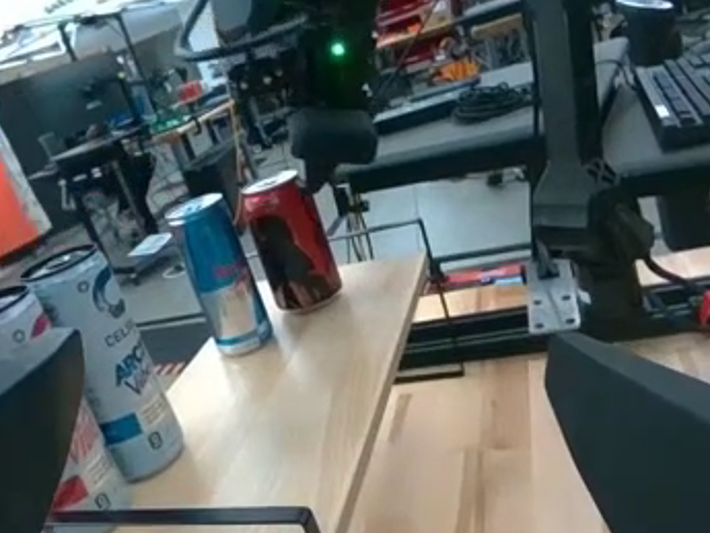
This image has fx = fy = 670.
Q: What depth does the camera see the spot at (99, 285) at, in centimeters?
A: It's 40.3 cm away.
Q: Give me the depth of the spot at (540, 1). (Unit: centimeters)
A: About 61.7 cm from the camera.
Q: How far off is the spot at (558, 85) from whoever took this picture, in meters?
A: Roughly 0.638 m from the viewpoint.
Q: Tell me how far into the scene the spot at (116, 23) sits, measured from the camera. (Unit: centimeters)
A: Close to 485.5 cm.
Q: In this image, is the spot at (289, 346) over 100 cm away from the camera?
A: No
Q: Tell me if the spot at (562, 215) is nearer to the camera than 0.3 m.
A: No
